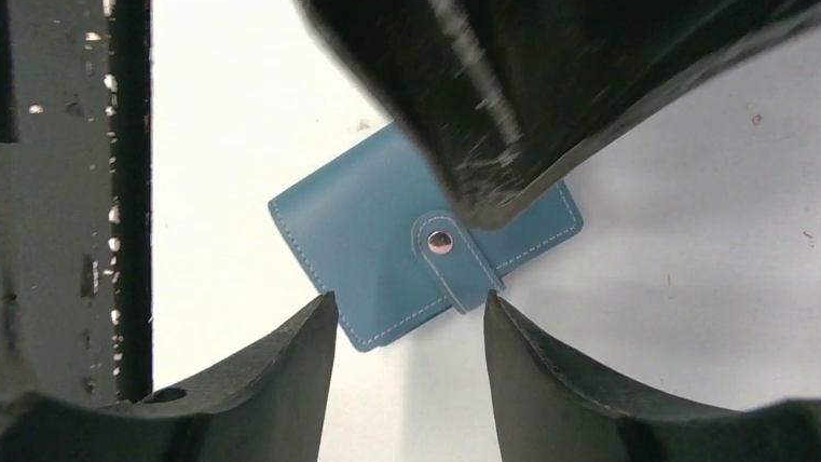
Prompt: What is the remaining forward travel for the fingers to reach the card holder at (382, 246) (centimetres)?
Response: 3.6

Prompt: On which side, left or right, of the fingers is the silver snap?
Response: right

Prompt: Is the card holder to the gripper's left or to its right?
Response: left

